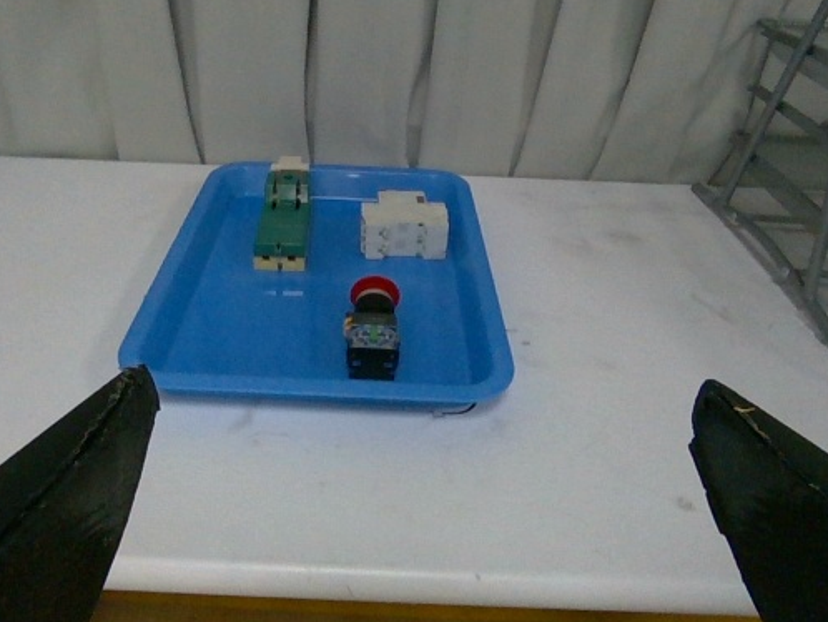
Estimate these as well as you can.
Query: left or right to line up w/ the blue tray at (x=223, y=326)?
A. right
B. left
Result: B
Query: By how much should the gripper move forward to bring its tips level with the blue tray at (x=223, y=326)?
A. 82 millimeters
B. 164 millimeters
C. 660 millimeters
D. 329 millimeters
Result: D
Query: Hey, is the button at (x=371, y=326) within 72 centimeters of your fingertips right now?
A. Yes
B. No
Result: A
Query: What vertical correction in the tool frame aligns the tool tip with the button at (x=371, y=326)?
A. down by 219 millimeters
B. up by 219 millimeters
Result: A
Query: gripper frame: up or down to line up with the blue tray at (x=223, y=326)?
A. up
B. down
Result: B
